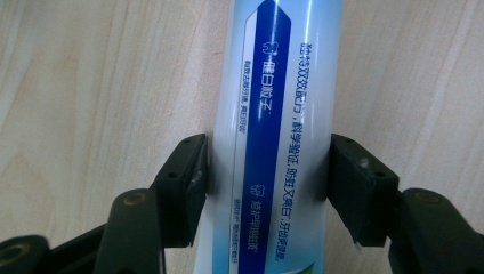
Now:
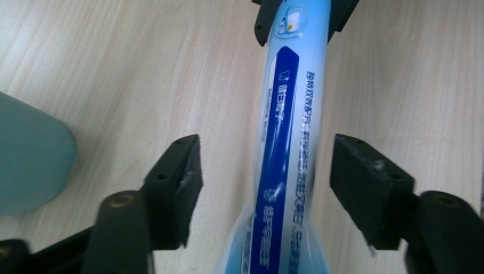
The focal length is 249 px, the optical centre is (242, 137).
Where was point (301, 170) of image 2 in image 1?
moved
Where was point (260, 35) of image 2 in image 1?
moved
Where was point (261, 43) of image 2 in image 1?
moved
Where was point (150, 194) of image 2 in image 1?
on the gripper
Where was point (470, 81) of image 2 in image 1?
out of view
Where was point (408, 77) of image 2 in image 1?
out of view
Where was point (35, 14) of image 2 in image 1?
out of view
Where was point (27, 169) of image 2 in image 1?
out of view
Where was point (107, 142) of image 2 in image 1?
out of view
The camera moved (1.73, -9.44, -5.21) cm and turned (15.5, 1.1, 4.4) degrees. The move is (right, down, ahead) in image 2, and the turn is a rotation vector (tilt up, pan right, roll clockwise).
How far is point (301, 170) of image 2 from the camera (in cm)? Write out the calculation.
Same point in image 1: it moved, so can't triangulate
Estimated depth: about 8.0 cm
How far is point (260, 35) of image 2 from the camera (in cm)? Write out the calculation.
Same point in image 1: it moved, so can't triangulate
Estimated depth: about 11.9 cm
